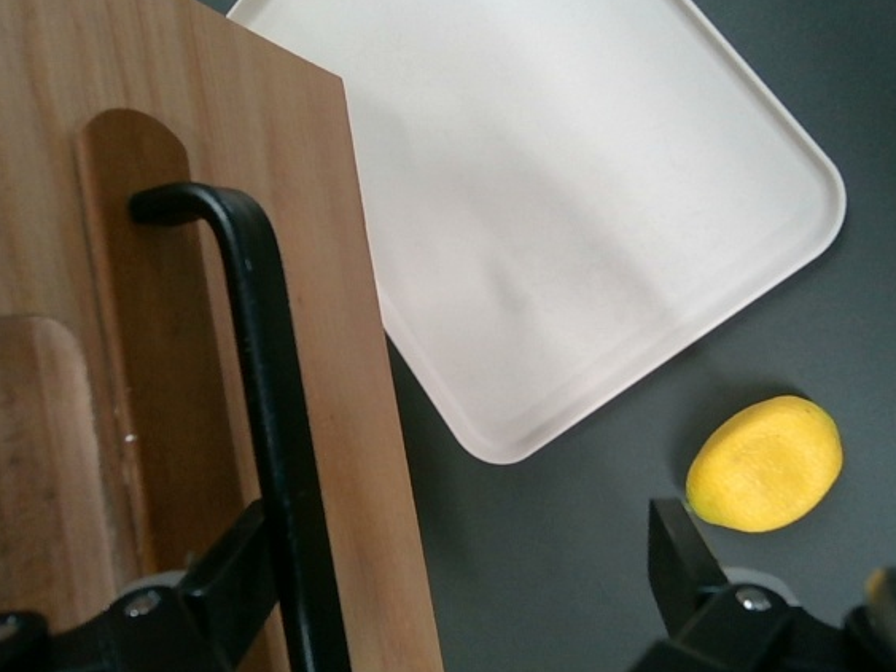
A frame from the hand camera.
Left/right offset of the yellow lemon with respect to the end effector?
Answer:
Right 143 millimeters
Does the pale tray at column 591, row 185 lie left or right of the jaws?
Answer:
Right
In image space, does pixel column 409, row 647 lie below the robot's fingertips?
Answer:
Yes
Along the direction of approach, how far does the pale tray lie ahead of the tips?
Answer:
223 millimeters
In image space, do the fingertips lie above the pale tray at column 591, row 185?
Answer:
No
